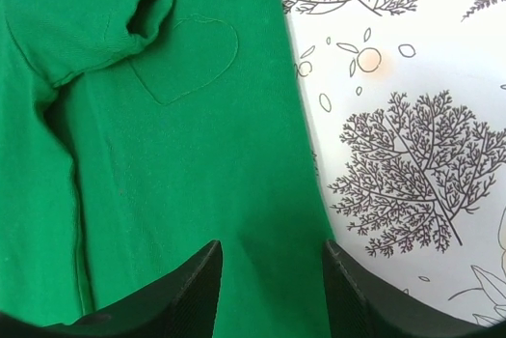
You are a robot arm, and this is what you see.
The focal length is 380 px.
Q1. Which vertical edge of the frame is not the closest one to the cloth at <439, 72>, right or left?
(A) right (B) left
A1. (B) left

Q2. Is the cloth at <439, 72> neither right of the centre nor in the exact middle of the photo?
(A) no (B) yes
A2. (A) no

